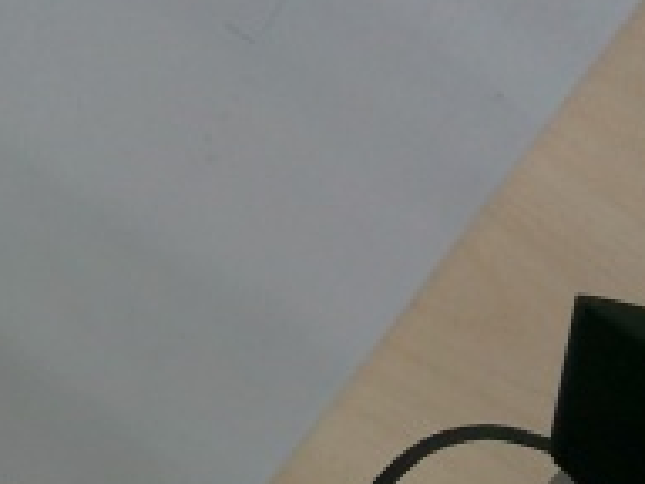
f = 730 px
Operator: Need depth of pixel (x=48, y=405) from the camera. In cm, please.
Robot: approximately 35.4 cm
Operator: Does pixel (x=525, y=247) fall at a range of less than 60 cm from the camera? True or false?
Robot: true
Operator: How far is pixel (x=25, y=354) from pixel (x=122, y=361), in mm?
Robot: approximately 51 mm
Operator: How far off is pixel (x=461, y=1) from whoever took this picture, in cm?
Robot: approximately 35.3 cm
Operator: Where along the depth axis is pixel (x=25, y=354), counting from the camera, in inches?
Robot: approximately 13.8 in
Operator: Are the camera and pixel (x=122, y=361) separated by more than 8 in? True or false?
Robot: true
